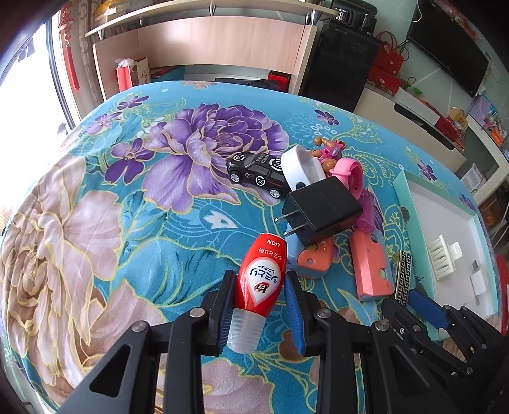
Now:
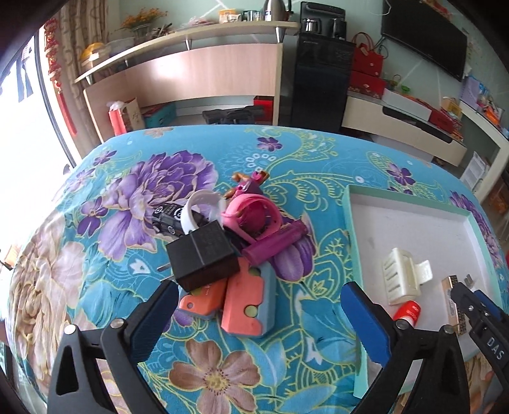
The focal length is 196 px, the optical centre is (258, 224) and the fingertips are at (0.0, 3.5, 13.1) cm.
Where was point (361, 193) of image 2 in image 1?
[409, 179]
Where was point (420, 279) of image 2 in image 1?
[453, 257]
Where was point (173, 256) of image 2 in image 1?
[302, 206]
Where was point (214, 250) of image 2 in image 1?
[345, 204]
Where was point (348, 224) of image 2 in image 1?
[403, 203]
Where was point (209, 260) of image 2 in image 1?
[344, 213]
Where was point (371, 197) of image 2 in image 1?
[415, 184]
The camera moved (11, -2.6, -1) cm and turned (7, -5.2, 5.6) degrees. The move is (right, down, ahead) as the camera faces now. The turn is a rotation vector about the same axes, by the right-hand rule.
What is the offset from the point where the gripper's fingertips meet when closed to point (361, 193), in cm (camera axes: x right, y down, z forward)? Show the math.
In image 1: (409, 179)
Lens distortion: too large to triangulate
Depth: about 22.3 cm
Right of the camera: about 13.2 cm
Down from the camera: about -4.0 cm
From the fingertips = (right, down, depth) - fingertips = (13.2, -4.0, 22.3) - (0.0, 3.5, 13.1) = (13.2, -7.5, 9.2) cm
Would the fingertips close on that exact spot? no
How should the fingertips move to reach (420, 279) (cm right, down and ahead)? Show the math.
In image 1: (453, 257)
Lens distortion: too large to triangulate
Depth: about 14.3 cm
Right of the camera: about 16.5 cm
Down from the camera: about 5.6 cm
From the fingertips = (right, down, depth) - fingertips = (16.5, 5.6, 14.3) - (0.0, 3.5, 13.1) = (16.5, 2.1, 1.2) cm
Would the fingertips close on that exact spot? no
